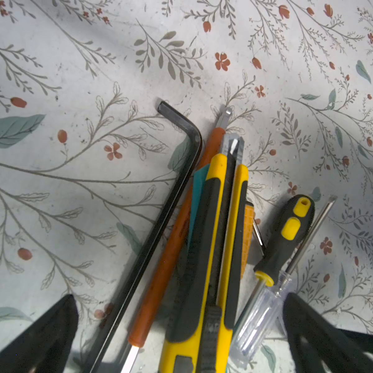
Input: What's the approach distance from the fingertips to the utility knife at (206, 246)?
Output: About 38 millimeters
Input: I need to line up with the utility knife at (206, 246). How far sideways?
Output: 18 millimeters right
